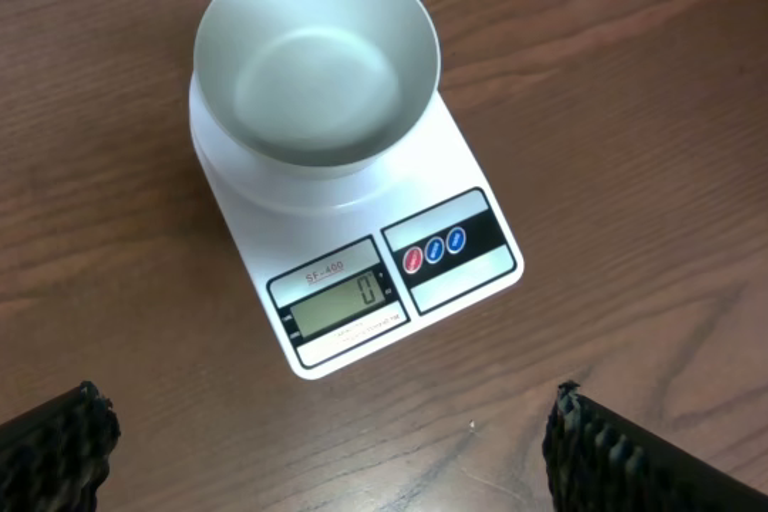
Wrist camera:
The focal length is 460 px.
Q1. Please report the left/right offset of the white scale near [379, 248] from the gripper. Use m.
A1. Close to 0.027 m to the right.

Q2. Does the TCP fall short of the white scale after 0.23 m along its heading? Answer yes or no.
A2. no

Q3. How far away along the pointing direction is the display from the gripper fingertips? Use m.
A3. 0.157 m along the approach axis.

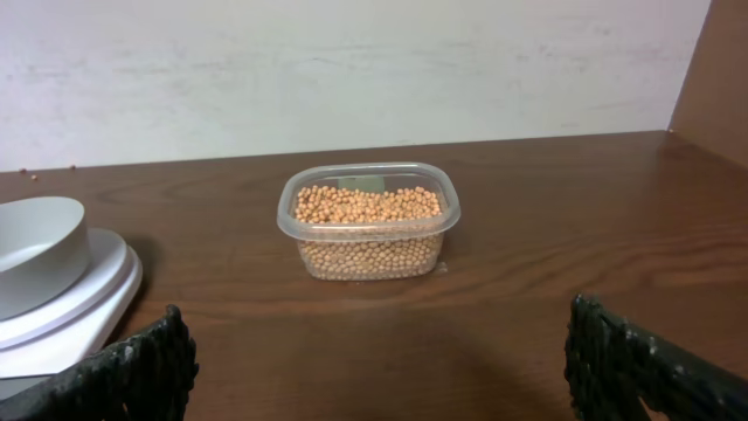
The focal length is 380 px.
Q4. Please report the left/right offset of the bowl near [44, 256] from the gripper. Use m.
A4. Close to 0.233 m to the left.

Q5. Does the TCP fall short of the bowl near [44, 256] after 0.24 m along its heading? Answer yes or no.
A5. no

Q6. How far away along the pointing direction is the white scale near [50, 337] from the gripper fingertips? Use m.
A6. 0.140 m along the approach axis.

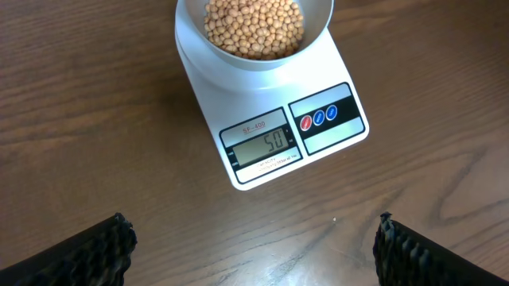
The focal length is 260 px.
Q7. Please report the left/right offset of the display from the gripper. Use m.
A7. Close to 0.012 m to the right.

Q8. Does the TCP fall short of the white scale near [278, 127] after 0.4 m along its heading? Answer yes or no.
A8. no

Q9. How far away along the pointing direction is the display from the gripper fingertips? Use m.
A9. 0.155 m along the approach axis.

